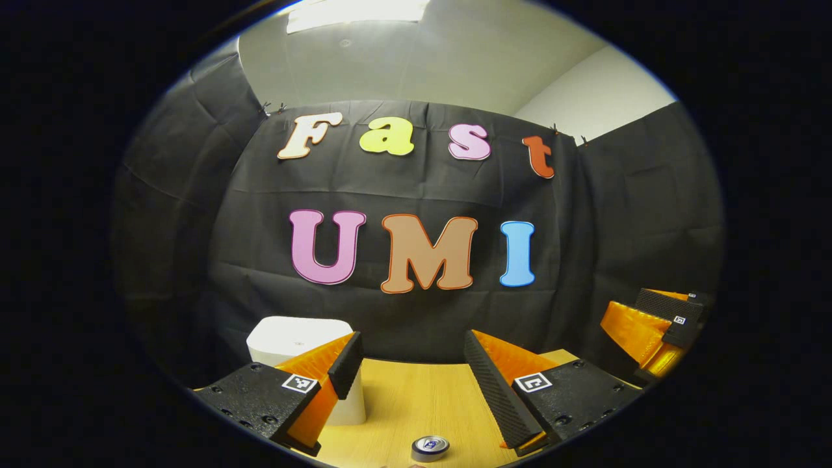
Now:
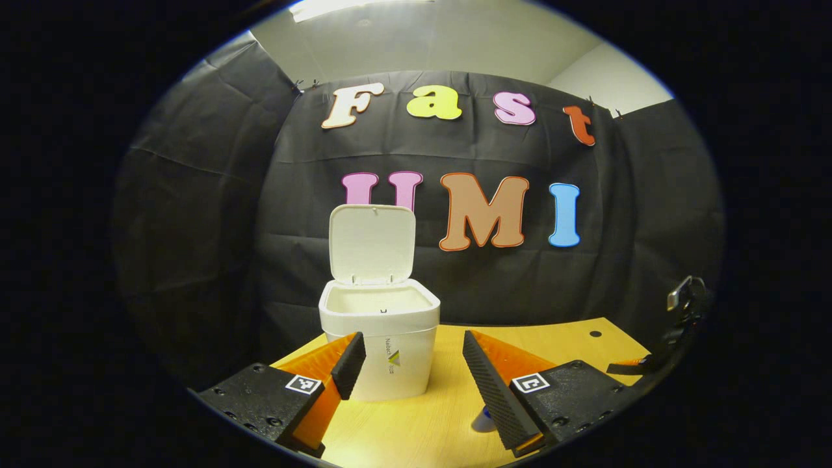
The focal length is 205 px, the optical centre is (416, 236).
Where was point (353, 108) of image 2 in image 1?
[309, 138]
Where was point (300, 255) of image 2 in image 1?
[249, 287]
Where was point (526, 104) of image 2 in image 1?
[483, 137]
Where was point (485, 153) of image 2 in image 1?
[433, 192]
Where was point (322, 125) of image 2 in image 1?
[278, 154]
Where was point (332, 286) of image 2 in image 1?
[266, 328]
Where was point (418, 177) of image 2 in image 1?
[362, 217]
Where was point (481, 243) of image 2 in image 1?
[425, 286]
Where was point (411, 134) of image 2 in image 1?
[360, 171]
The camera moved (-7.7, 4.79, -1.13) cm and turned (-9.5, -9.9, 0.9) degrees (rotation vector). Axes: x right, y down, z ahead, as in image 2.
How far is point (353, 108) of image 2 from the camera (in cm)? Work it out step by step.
In image 1: (309, 138)
Lens distortion: too large to triangulate
Depth by eye ≈ 73.1 cm
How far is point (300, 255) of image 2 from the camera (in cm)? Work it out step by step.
In image 1: (249, 287)
Lens distortion: too large to triangulate
Depth by eye ≈ 74.8 cm
